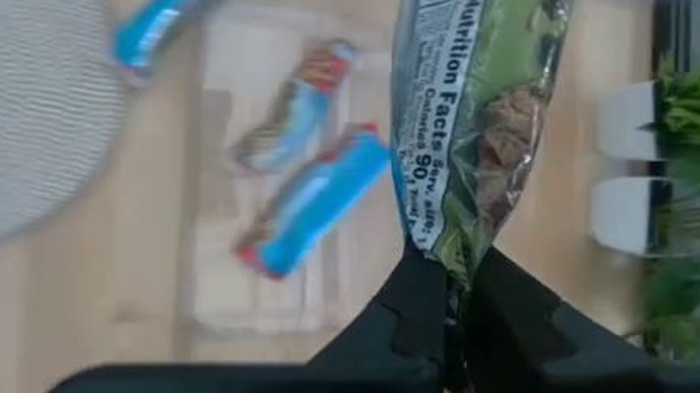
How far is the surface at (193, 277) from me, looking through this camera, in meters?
0.339 m
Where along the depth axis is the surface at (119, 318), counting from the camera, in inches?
12.7 in
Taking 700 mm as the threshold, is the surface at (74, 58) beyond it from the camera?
no
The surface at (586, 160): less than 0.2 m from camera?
no
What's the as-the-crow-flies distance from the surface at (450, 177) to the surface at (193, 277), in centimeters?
27.9 cm
